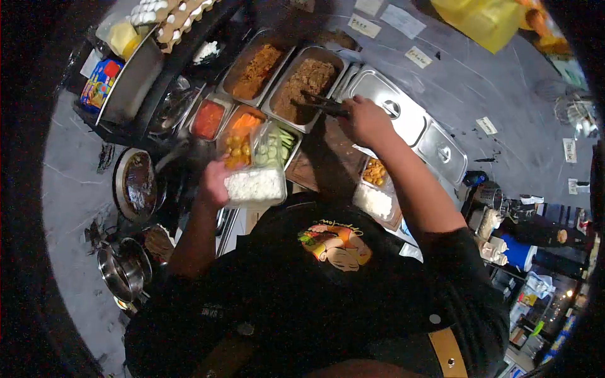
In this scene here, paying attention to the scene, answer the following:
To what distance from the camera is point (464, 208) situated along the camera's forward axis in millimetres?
753

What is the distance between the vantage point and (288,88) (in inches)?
23.64

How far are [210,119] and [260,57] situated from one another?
0.306 m

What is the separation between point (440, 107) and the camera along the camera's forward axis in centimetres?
51.9

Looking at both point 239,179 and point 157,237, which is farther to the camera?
point 157,237

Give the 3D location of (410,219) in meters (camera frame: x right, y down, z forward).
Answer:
(0.206, 0.064, 0.354)

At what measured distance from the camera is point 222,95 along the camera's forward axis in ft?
2.013

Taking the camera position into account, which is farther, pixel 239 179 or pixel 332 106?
pixel 332 106

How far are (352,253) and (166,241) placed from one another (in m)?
0.684

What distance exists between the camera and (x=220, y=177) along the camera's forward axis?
1.574 feet

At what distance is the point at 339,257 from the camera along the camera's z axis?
0.249 meters

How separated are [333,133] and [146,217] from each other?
78.5cm

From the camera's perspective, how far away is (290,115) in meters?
0.626

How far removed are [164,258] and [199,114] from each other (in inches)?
22.48

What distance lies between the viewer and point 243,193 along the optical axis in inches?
19.38

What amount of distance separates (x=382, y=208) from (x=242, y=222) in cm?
105.4

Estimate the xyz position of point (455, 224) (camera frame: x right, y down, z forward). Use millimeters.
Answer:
(293, 72, 302)

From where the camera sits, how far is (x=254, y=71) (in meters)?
0.609

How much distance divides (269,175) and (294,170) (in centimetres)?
17.5

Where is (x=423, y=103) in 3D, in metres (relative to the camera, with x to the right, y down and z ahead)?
(0.406, -0.304, 0.558)

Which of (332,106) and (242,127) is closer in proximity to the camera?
(332,106)
